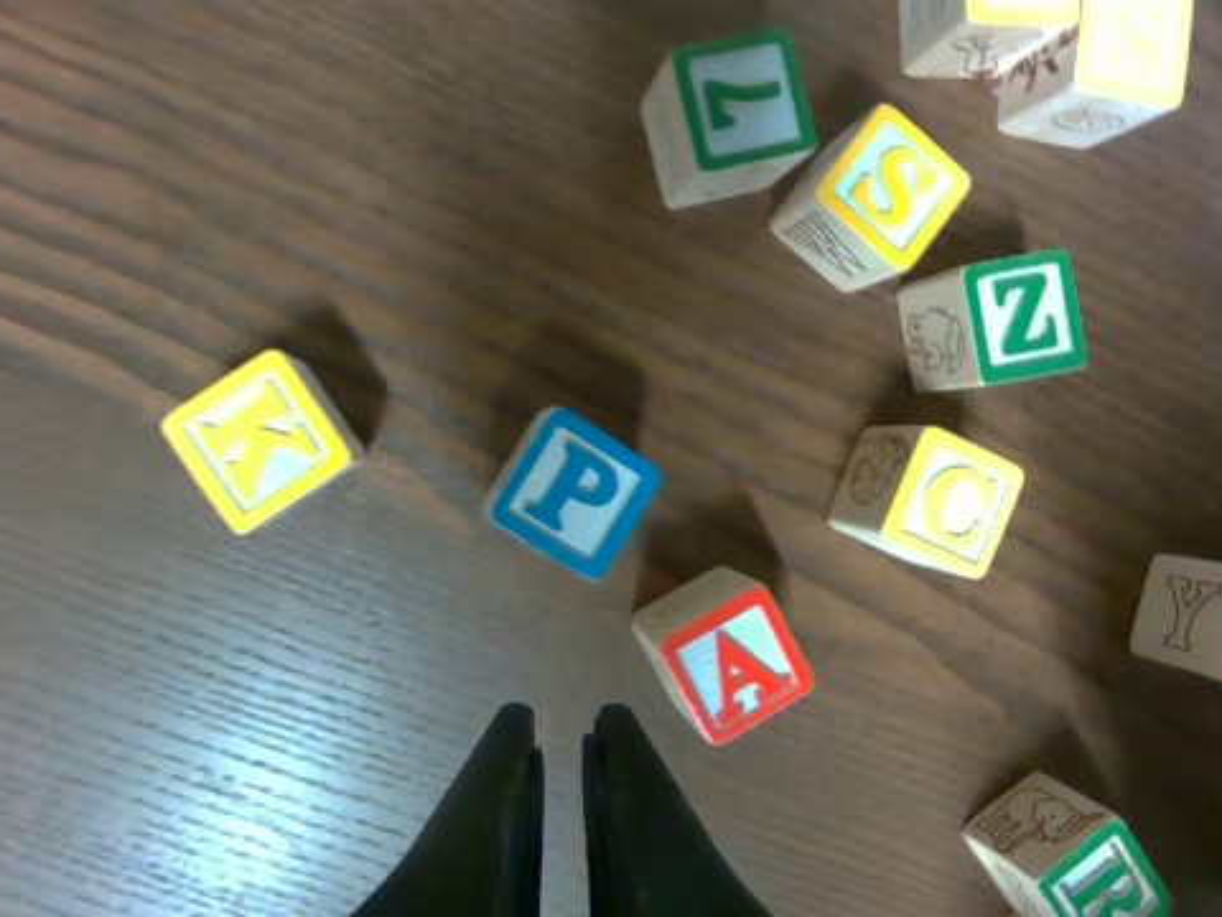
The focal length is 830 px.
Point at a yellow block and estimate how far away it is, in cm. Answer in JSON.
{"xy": [892, 187], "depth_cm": 19.6}
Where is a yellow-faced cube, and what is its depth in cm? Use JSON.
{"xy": [258, 434], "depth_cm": 17.8}
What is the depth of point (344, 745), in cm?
21.1
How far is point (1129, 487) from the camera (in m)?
0.24
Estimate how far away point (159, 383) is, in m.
0.20
